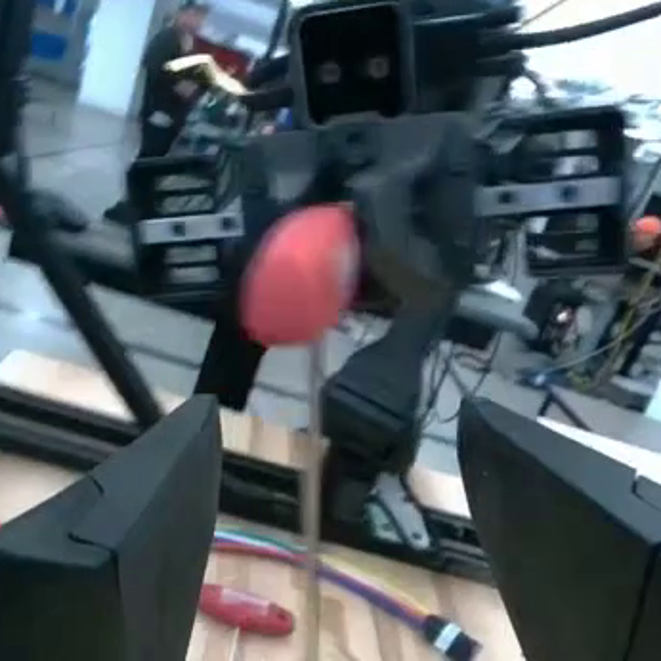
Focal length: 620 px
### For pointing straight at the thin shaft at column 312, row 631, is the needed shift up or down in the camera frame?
down

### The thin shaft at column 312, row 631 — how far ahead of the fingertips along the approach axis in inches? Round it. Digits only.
10

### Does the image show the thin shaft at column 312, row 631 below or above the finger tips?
below

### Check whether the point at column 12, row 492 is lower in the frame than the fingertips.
yes

